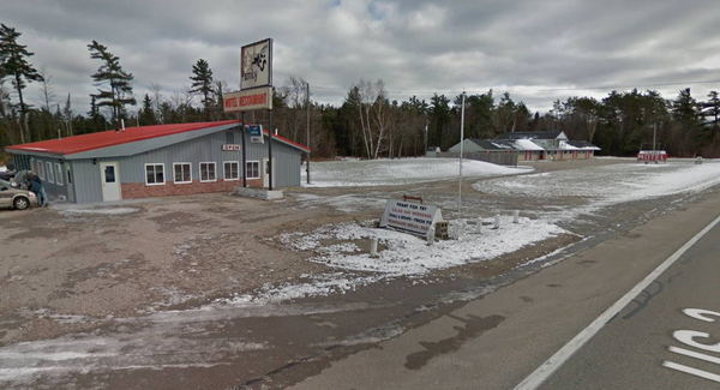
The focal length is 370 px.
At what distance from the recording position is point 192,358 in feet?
14.5

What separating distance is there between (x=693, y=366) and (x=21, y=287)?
10.4 m

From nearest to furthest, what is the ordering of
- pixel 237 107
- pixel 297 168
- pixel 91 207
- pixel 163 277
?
1. pixel 163 277
2. pixel 91 207
3. pixel 237 107
4. pixel 297 168

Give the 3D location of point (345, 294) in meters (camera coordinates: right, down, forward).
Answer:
(-0.27, 1.77, 6.59)

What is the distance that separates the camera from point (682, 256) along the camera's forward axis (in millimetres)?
8891

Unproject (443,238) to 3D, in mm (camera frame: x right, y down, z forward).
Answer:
(2420, 1253, 10742)

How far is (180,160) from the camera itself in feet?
72.2

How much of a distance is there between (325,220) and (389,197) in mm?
7969

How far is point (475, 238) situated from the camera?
35.8 feet

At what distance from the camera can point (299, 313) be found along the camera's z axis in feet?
18.9

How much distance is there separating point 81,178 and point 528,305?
69.2 feet

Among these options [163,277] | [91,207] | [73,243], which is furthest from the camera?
[91,207]

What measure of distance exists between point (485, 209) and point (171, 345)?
14.8 m

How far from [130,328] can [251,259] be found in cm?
356

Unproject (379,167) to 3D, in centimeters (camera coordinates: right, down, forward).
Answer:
(234, -326, 4372)

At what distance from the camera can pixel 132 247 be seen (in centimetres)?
984

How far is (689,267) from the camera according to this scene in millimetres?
7992

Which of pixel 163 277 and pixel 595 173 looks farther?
pixel 595 173

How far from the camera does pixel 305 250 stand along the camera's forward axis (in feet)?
31.3

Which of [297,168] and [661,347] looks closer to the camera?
[661,347]

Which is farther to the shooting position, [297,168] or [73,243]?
[297,168]

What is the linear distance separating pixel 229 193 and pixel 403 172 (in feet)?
74.5

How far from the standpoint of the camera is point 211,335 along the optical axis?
16.5ft
